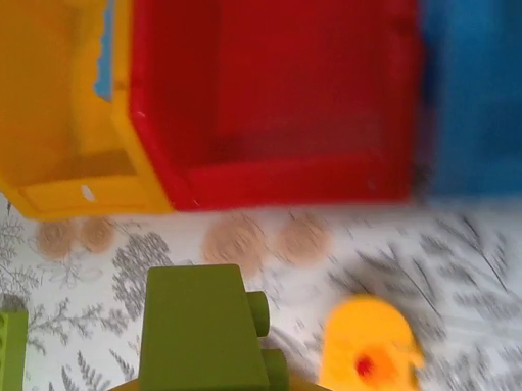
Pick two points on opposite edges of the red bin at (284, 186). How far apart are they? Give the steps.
Physical span ~ 12.1 cm
Edge pixels: (130, 105), (415, 105)
Span in pixels = 415 - 130 = 285 px
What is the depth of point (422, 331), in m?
0.199
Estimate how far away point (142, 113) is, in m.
0.185
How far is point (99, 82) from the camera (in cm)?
25.6
